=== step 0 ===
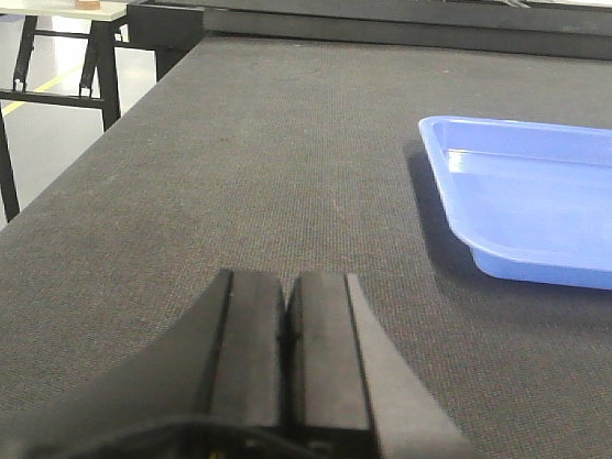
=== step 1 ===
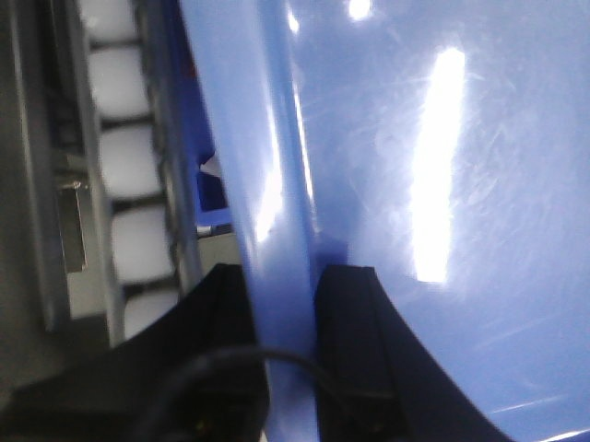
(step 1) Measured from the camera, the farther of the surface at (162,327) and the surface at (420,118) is the surface at (420,118).
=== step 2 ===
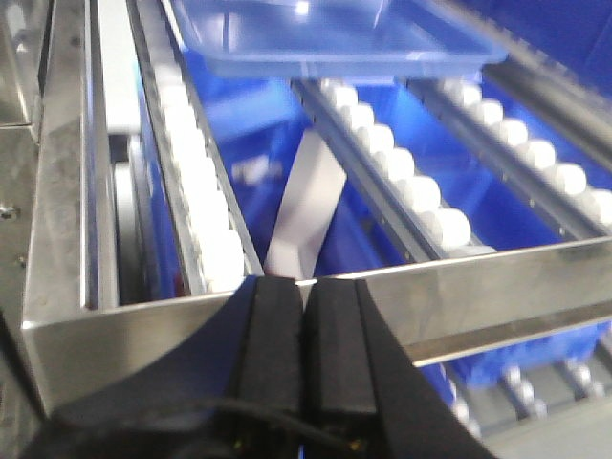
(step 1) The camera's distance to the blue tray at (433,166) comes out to 13 cm.
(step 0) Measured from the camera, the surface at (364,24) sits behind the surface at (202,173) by 46 cm.
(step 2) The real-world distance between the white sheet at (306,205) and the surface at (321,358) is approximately 78 cm.
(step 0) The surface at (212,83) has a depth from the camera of 72 cm.
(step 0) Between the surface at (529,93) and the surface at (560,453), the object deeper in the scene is the surface at (529,93).
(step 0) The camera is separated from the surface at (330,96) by 70 cm.
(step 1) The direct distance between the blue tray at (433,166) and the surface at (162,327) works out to 9 cm.
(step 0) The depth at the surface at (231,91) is 70 cm.
